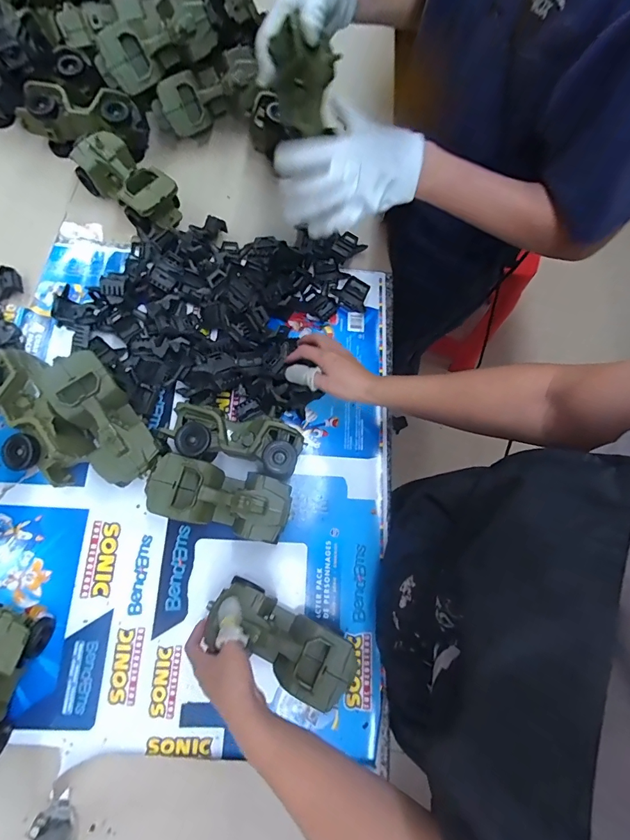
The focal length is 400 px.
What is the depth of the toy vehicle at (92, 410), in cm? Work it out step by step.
Endpoints: (59, 358), (140, 476)
Actual size: about 18.9 cm
Size in the image = sqrt((140 - 59)^2 + (476 - 358)^2) = 143 px
Distance = focal length * actual size / size in the image = 400 * 18.9 / 143 = 52.9 cm
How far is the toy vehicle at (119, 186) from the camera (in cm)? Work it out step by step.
Endpoints: (76, 144), (178, 224)
Actual size: about 20.6 cm
Size in the image = sqrt((178 - 76)^2 + (224 - 144)^2) = 130 px
Distance = focal length * actual size / size in the image = 400 * 20.6 / 130 = 63.4 cm
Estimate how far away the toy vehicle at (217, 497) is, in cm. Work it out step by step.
Endpoints: (147, 478), (288, 516)
Actual size: about 19.2 cm
Size in the image = sqrt((288 - 147)^2 + (516 - 478)^2) = 146 px
Distance = focal length * actual size / size in the image = 400 * 19.2 / 146 = 52.6 cm
